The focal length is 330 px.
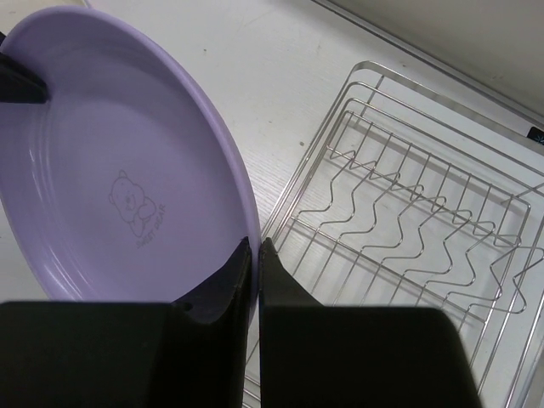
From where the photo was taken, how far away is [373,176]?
462mm

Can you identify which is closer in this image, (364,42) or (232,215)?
(232,215)

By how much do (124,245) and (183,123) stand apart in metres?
0.091

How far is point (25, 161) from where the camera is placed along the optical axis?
210mm

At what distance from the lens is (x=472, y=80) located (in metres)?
0.493

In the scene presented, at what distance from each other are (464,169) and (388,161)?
109 mm

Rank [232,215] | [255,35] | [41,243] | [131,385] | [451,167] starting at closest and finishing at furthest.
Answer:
[131,385]
[232,215]
[41,243]
[451,167]
[255,35]

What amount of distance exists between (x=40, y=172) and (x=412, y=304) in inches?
16.57

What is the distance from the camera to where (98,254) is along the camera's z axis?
0.216 m

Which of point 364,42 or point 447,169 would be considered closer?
point 447,169

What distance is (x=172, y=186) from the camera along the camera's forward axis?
0.179m

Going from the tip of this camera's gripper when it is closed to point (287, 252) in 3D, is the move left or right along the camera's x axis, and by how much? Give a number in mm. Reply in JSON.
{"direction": "right", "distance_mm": 27}

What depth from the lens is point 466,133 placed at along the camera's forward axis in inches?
18.77

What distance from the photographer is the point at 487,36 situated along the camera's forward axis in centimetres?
43.7

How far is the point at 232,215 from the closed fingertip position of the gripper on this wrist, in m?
0.024

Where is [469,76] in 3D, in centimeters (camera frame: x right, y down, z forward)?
(29.7, -19.9, 49.5)

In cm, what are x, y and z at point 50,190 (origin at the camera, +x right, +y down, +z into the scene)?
(-14.7, -1.2, 21.8)

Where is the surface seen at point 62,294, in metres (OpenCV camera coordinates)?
(-0.139, 0.057, 0.218)

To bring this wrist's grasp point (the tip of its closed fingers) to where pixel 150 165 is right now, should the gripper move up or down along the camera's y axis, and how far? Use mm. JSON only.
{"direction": "up", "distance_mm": 40}

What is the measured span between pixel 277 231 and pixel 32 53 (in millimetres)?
319

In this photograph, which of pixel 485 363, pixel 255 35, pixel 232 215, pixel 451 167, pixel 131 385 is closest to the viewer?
pixel 131 385

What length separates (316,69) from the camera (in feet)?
1.627

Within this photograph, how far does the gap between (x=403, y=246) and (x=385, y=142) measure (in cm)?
14.8

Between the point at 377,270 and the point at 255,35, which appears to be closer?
the point at 377,270

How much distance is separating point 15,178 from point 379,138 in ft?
1.373

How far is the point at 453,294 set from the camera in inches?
16.91

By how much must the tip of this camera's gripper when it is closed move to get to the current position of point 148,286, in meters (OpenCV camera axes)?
(-0.070, 0.031, 0.054)
